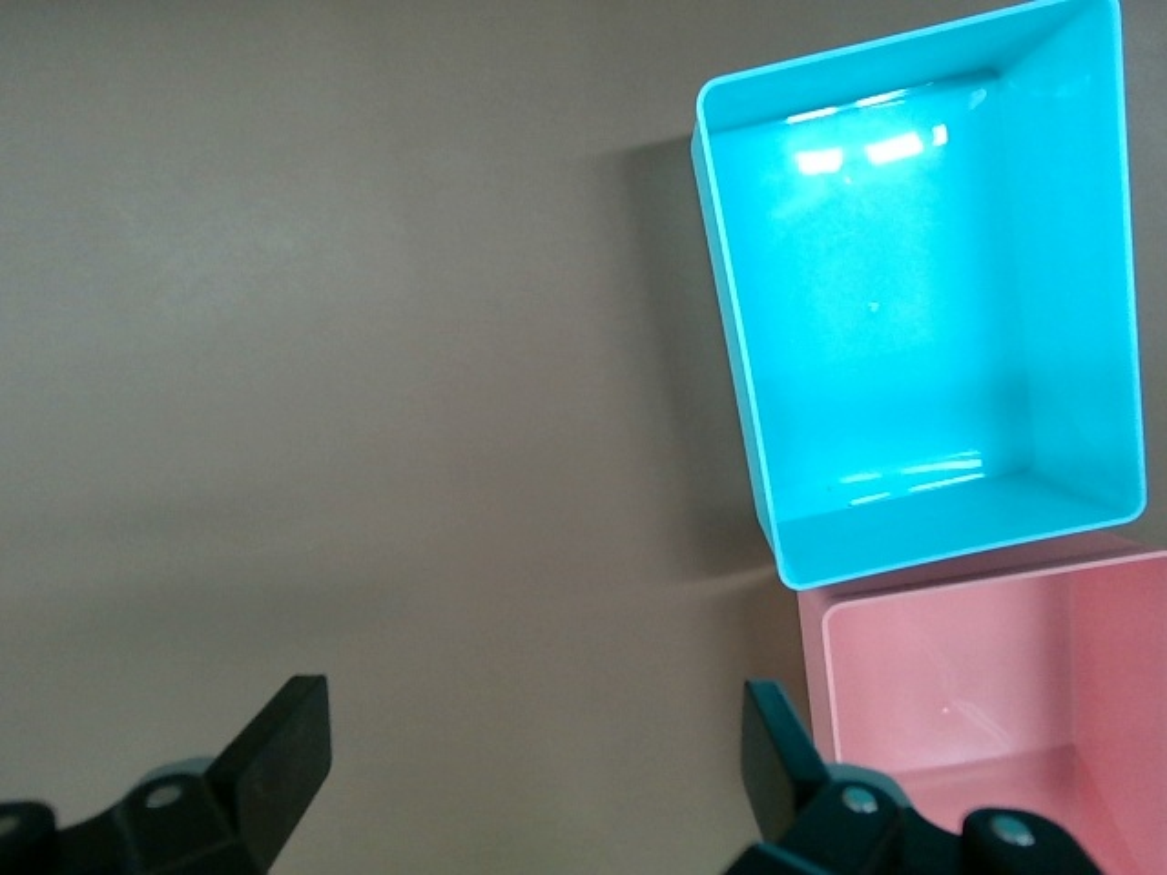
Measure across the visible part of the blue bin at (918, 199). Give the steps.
Physical span ≈ 31.7 cm
Opposite edges: (897, 36), (989, 547)
Span in pixels = √((989 - 897)² + (547 - 36)²) = 519 px
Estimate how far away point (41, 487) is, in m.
0.55
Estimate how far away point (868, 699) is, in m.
0.59
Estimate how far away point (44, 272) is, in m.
0.52
